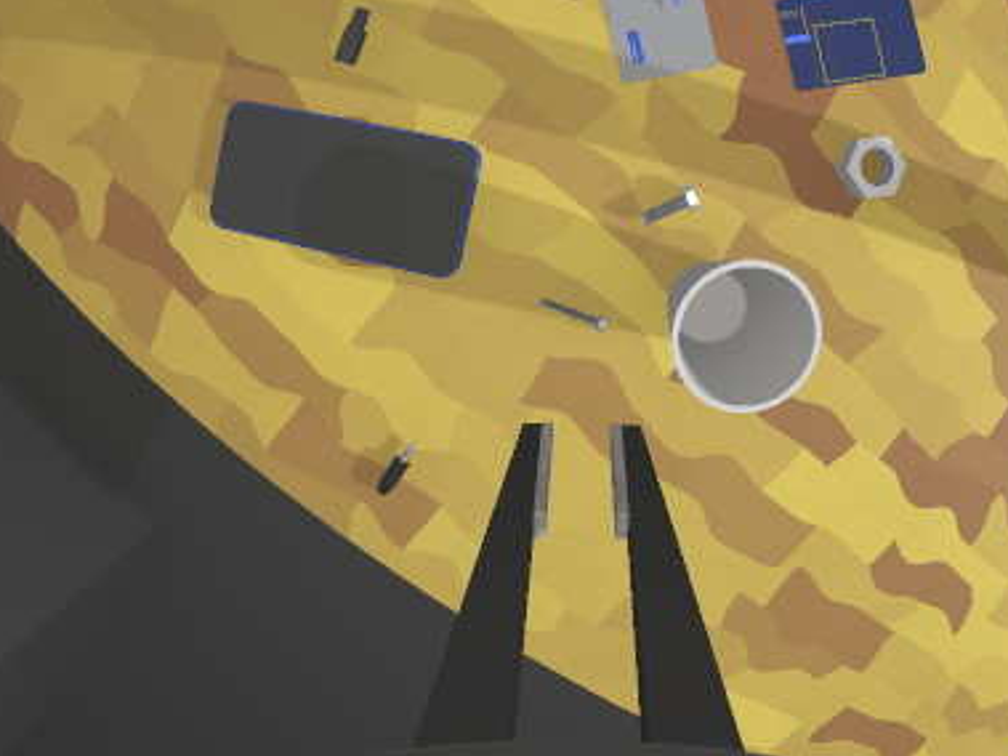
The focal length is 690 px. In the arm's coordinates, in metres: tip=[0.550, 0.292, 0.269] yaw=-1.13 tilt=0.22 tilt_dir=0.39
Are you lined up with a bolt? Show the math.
Bolt: pixel (573, 312)
Going straight down, the gripper lands at: (576, 298)
Gap right in the picture ≈ -0.002 m
Gap up in the picture ≈ -0.007 m
Picture right, in the arm's axes = (cos(yaw), sin(yaw)) = (cos(-1.13), sin(-1.13)) = (0.427, -0.904)
Picture up, in the arm's axes = (-sin(yaw), cos(yaw)) = (0.904, 0.427)
Move = gap right · picture right + gap up · picture up = -0.002 · (0.427, -0.904) + (-0.007) · (0.904, 0.427) = (-0.007, -0.001) m
Target = tip + move = (0.550, 0.292) + (-0.007, -0.001) = (0.543, 0.291) m
Distance to move = √((-0.007)² + (-0.001)²) = 0.007 m
Lined up (within 0.02 m)? 0.007 < 0.02, so yes
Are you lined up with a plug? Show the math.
Plug: pixel (394, 472)
Going straight down, the gripper lands at: (576, 298)
Gap right in the picture ≈ -0.102 m
Gap up in the picture ≈ -0.101 m
Picture right, in the arm's axes = (cos(yaw), sin(yaw)) = (cos(-1.13), sin(-1.13)) = (0.427, -0.904)
Picture up, in the arm's axes = (-sin(yaw), cos(yaw)) = (0.904, 0.427)
Move = gap right · picture right + gap up · picture up = -0.102 · (0.427, -0.904) + (-0.101) · (0.904, 0.427) = (-0.135, 0.049) m
Target = tip + move = (0.550, 0.292) + (-0.135, 0.049) = (0.415, 0.341) m
Distance to move = √((-0.135)² + 0.049²) = 0.144 m
Lined up (within 0.02 m)? 0.144 ≥ 0.02, so no
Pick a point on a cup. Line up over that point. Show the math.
Cup: pixel (743, 334)
Going straight down, the gripper lands at: (576, 298)
Gap right in the picture ≈ 0.090 m
Gap up in the picture ≈ -0.016 m
Picture right, in the arm's axes = (cos(yaw), sin(yaw)) = (cos(-1.13), sin(-1.13)) = (0.427, -0.904)
Picture up, in the arm's axes = (-sin(yaw), cos(yaw)) = (0.904, 0.427)
Move = gap right · picture right + gap up · picture up = 0.090 · (0.427, -0.904) + (-0.016) · (0.904, 0.427) = (0.024, -0.088) m
Target = tip + move = (0.550, 0.292) + (0.024, -0.088) = (0.574, 0.204) m
Distance to move = √(0.024² + (-0.088)²) = 0.091 m
Already lined up (within 0.02 m)? 0.091 ≥ 0.02, so no
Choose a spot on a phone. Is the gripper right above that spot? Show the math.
Phone: pixel (347, 187)
Going straight down, the gripper lands at: (576, 298)
Gap right in the picture ≈ -0.125 m
Gap up in the picture ≈ 0.059 m
Picture right, in the arm's axes = (cos(yaw), sin(yaw)) = (cos(-1.13), sin(-1.13)) = (0.427, -0.904)
Picture up, in the arm's axes = (-sin(yaw), cos(yaw)) = (0.904, 0.427)
Move = gap right · picture right + gap up · picture up = -0.125 · (0.427, -0.904) + 0.059 · (0.904, 0.427) = (0.000, 0.138) m
Target = tip + move = (0.550, 0.292) + (0.000, 0.138) = (0.550, 0.430) m
Distance to move = √(0.000² + 0.138²) = 0.138 m
Lined up (within 0.02 m)? 0.138 ≥ 0.02, so no
